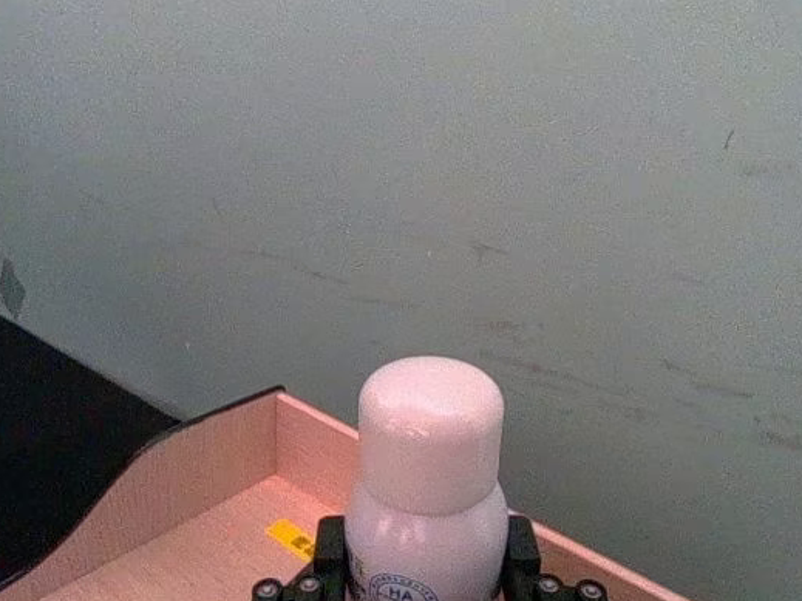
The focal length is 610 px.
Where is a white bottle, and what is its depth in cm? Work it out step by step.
Position in the image: (425, 516)
Endpoints: (346, 515), (505, 511)
Size in the image = sqrt((505 - 346)^2 + (515 - 511)^2) = 159 px
True size ≈ 3.8 cm
Depth = focal length * true size / size in the image = 610 * 3.8 / 159 = 14.6 cm
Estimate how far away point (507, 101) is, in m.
0.294
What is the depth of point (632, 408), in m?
0.305
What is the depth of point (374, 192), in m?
0.360
